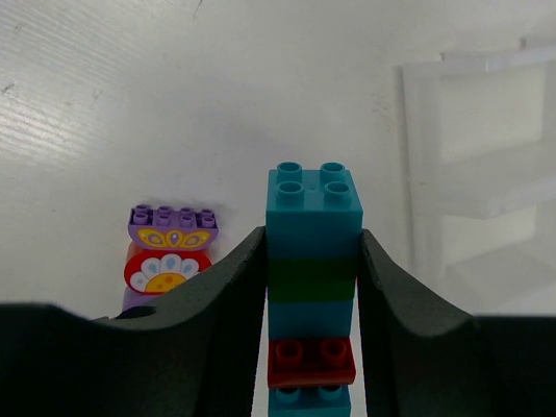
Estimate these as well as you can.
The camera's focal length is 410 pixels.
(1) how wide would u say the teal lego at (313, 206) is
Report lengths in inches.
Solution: 1.2 in
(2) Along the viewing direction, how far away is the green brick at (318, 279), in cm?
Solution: 14.2 cm
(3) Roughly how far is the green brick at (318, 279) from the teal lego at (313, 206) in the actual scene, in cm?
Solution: 2.8 cm
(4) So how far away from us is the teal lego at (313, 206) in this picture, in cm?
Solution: 13.3 cm
